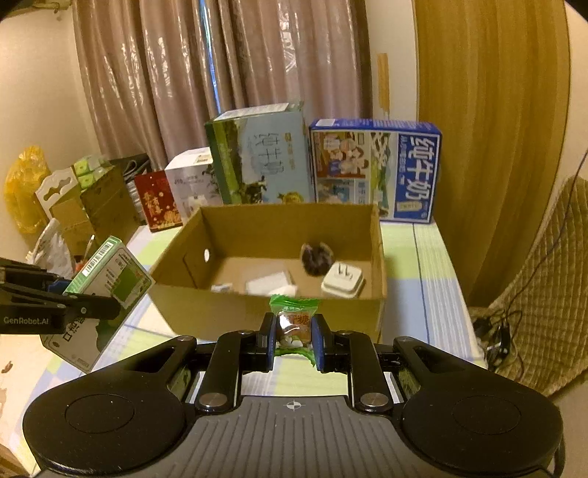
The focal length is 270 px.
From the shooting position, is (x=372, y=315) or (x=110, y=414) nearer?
(x=110, y=414)

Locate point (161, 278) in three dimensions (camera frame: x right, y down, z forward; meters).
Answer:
(-0.211, 0.038, 0.403)

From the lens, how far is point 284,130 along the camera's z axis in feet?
1.656

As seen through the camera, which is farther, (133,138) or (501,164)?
(133,138)

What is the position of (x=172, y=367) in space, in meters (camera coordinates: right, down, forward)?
(-0.035, 0.032, 0.069)

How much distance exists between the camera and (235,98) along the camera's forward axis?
1.290 metres

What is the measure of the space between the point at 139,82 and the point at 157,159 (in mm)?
523

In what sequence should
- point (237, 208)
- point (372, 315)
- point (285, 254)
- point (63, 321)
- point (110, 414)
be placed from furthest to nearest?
point (285, 254)
point (237, 208)
point (372, 315)
point (63, 321)
point (110, 414)

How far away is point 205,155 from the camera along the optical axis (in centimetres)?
60.0

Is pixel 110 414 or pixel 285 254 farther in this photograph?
pixel 285 254

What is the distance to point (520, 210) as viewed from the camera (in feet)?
2.073

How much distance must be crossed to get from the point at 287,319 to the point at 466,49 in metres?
0.701

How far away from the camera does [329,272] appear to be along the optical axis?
18.93 inches

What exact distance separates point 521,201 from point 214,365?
0.918 metres

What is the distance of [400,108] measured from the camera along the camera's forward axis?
0.694m

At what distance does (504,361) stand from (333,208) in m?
0.636

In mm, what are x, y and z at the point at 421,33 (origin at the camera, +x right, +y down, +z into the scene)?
(285, -490, 412)

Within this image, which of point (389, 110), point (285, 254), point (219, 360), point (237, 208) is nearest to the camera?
point (219, 360)

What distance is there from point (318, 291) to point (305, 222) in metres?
0.126

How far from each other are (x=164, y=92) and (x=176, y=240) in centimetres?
136.8

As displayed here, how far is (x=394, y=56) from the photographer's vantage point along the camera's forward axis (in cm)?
62.7

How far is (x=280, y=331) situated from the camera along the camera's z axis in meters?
0.126

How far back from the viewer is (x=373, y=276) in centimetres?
43.1
